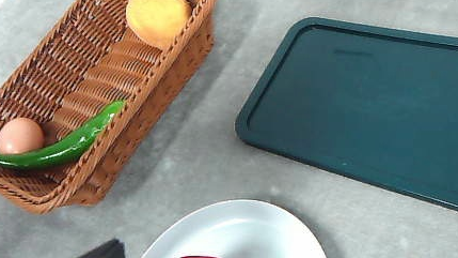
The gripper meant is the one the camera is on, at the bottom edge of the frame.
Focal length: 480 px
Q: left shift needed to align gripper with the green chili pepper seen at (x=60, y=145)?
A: yep
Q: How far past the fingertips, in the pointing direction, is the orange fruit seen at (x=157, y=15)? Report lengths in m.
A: 0.419 m
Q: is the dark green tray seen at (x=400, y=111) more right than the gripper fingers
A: yep
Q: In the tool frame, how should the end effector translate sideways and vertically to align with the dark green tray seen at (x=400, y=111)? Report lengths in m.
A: right: 0.088 m, down: 0.062 m
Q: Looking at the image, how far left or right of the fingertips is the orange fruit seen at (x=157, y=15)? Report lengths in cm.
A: left: 15.3 cm
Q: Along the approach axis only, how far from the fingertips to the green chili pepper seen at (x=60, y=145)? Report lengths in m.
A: 0.355 m
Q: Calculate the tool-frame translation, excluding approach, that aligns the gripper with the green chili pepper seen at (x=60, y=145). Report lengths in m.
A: left: 0.247 m, down: 0.114 m
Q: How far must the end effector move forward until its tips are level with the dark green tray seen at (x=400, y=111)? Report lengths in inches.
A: 12.0 in
